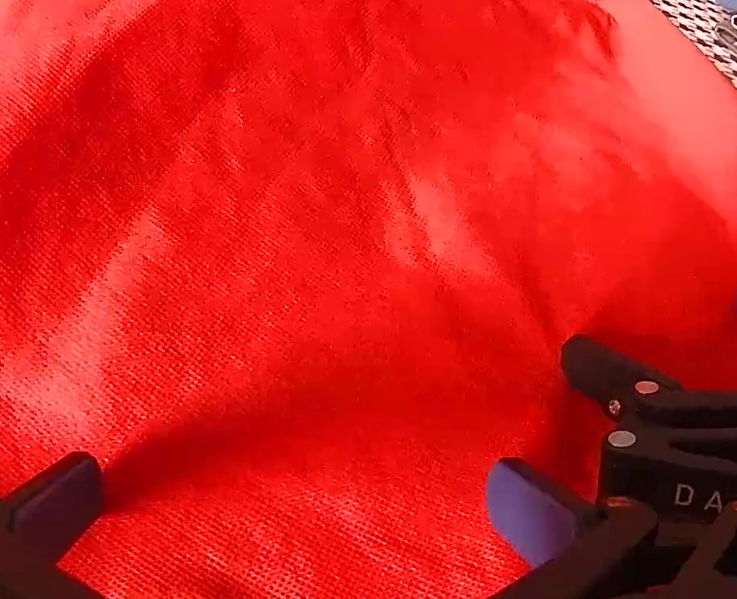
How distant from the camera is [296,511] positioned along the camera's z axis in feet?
0.501

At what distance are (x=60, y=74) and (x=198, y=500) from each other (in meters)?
0.147

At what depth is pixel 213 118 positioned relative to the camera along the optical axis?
20.3 cm

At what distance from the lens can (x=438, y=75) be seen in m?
0.257

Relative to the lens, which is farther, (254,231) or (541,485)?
(254,231)

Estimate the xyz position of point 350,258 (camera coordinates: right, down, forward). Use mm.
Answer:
(-6, -14, 208)

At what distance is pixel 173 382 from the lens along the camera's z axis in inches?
6.68

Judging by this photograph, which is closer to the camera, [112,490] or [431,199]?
[112,490]

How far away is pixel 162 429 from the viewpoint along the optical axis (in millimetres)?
161

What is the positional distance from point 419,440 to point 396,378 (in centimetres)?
2.2

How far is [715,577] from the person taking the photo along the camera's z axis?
0.068 meters

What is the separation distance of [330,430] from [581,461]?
0.083m

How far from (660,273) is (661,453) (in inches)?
5.15

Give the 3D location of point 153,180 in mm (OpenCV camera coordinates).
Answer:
(-72, -41, 190)

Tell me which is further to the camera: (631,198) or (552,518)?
(631,198)

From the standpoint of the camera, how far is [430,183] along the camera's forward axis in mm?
235

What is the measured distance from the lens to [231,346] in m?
0.181

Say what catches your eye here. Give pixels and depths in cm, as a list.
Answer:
- red non-woven shopping bag (289, 214): 20.7 cm
